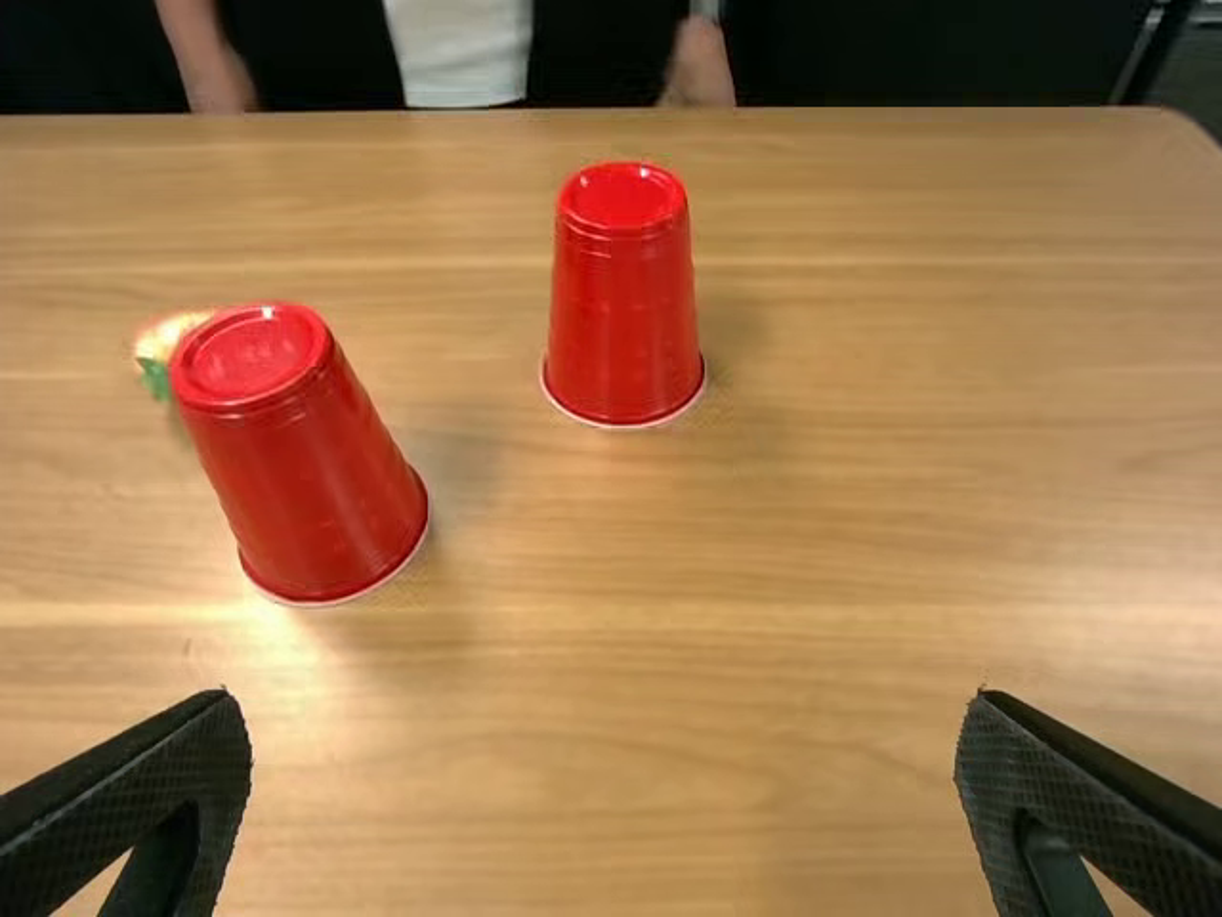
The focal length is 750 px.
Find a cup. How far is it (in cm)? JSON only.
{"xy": [325, 505], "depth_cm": 31.2}
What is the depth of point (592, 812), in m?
0.285
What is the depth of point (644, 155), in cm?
60.2
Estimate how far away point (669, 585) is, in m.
0.348
